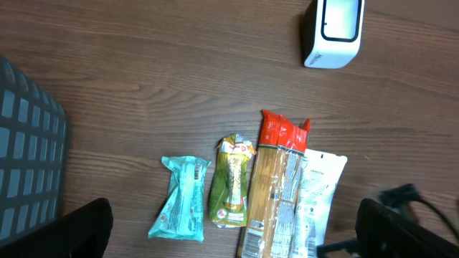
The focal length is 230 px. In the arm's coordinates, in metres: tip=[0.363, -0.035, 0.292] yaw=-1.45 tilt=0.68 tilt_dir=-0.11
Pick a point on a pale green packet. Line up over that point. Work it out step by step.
Pale green packet: at (179, 223)
Where the gripper would land: (196, 187)
Gap right in the picture ≈ -0.023 m
Gap up in the picture ≈ -0.052 m
Picture right, in the arm's axes = (cos(yaw), sin(yaw)) = (cos(-1.45), sin(-1.45)) = (0.121, -0.993)
Picture up, in the arm's axes = (-sin(yaw), cos(yaw)) = (0.993, 0.121)
Move = gap right * picture right + gap up * picture up = -0.023 * (0.121, -0.993) + (-0.052) * (0.993, 0.121) = (-0.054, 0.017) m
New position = tip + move = (0.363, -0.035) + (-0.054, 0.017) = (0.309, -0.018) m
Distance to move = sqrt((-0.054)^2 + 0.017^2) = 0.057 m
Lined up to begin with (within 0.02 m)? 0.057 >= 0.02, so no
